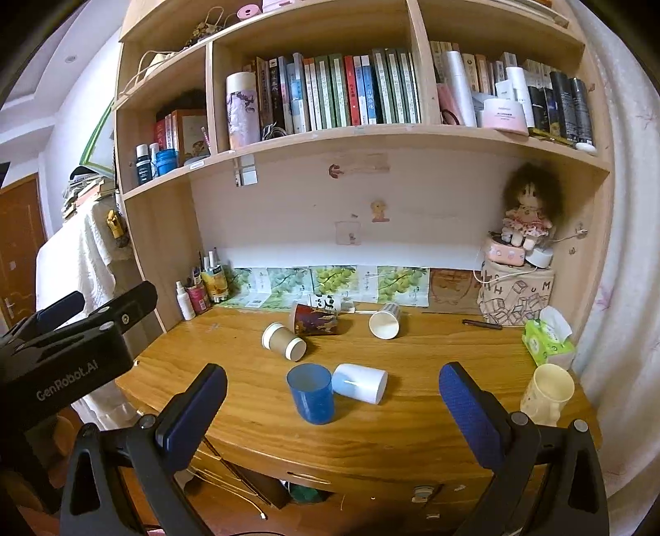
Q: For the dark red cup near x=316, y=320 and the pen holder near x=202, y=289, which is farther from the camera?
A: the pen holder
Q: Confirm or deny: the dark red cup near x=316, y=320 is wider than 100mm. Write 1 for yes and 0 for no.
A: 0
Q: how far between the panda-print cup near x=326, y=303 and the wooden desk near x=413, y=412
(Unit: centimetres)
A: around 36.2cm
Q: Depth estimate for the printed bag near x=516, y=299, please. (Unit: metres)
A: around 0.515m
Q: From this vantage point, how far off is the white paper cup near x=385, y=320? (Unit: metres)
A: around 0.571m
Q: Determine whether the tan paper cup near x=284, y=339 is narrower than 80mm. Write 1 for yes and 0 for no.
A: 1
